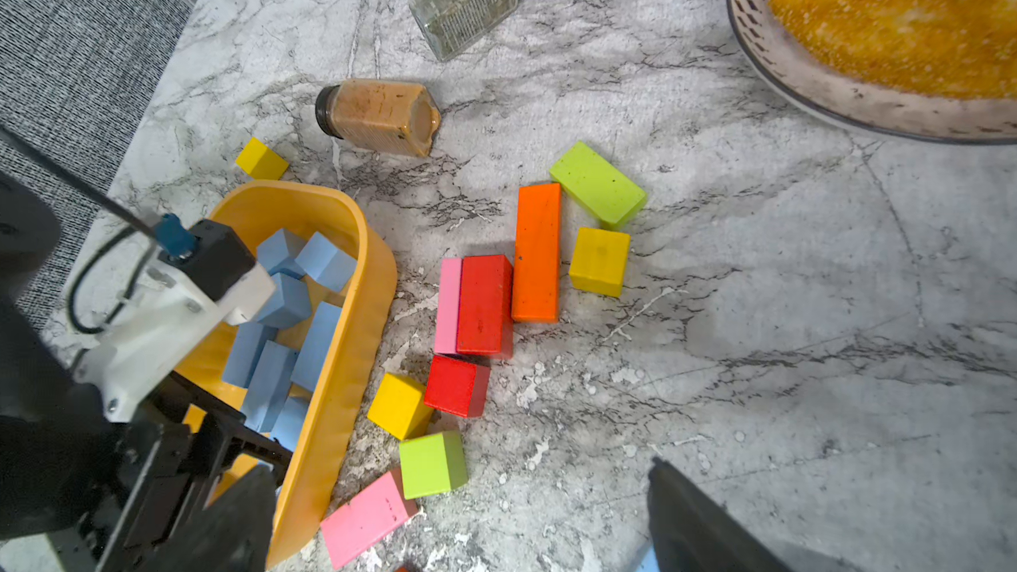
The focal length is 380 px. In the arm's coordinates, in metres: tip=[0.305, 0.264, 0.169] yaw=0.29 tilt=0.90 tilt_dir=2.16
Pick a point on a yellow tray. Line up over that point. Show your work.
Yellow tray: at (261, 208)
Spot straight below the gripper: (555, 460)
Error right in the picture ≈ -0.218 m
Error up in the picture ≈ 0.175 m
Picture right, in the arm's axes = (cos(yaw), sin(yaw)) = (cos(0.29), sin(0.29)) = (0.958, 0.286)
Picture up, in the arm's axes = (-sin(yaw), cos(yaw)) = (-0.286, 0.958)
Move = error right × picture right + error up × picture up = -0.218 × (0.958, 0.286) + 0.175 × (-0.286, 0.958) = (-0.259, 0.105) m
New position = tip + move = (0.305, 0.264) + (-0.259, 0.105) = (0.046, 0.369) m
Length of the move = √((-0.259)² + 0.105²) = 0.279 m
Already lined up (within 0.02 m)? 0.279 ≥ 0.02, so no
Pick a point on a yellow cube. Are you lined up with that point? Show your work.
Yellow cube: at (600, 256)
Spot straight below the gripper: (555, 460)
Error right in the picture ≈ 0.040 m
Error up in the picture ≈ 0.106 m
Picture right, in the arm's axes = (cos(yaw), sin(yaw)) = (cos(0.29), sin(0.29)) = (0.958, 0.286)
Picture up, in the arm's axes = (-sin(yaw), cos(yaw)) = (-0.286, 0.958)
Move = error right × picture right + error up × picture up = 0.040 × (0.958, 0.286) + 0.106 × (-0.286, 0.958) = (0.008, 0.113) m
New position = tip + move = (0.305, 0.264) + (0.008, 0.113) = (0.313, 0.377) m
Length of the move = √(0.008² + 0.113²) = 0.113 m
Lined up (within 0.02 m)? 0.113 ≥ 0.02, so no
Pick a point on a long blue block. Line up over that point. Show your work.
Long blue block: at (253, 334)
Spot straight below the gripper: (555, 460)
Error right in the picture ≈ -0.242 m
Error up in the picture ≈ 0.086 m
Picture right, in the arm's axes = (cos(yaw), sin(yaw)) = (cos(0.29), sin(0.29)) = (0.958, 0.286)
Picture up, in the arm's axes = (-sin(yaw), cos(yaw)) = (-0.286, 0.958)
Move = error right × picture right + error up × picture up = -0.242 × (0.958, 0.286) + 0.086 × (-0.286, 0.958) = (-0.256, 0.013) m
New position = tip + move = (0.305, 0.264) + (-0.256, 0.013) = (0.049, 0.277) m
Length of the move = √((-0.256)² + 0.013²) = 0.256 m
Already lined up (within 0.02 m)? 0.256 ≥ 0.02, so no
